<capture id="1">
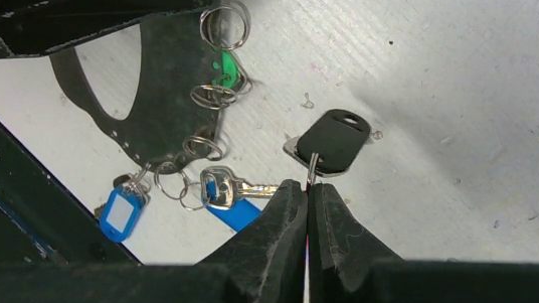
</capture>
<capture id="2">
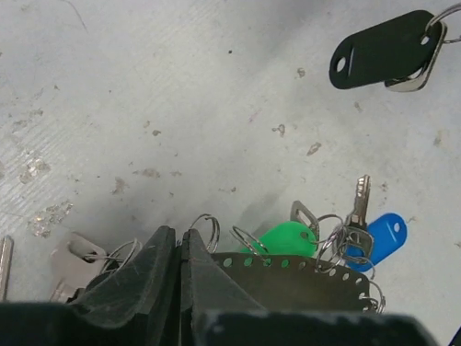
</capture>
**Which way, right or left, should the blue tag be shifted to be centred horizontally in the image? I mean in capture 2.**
Left

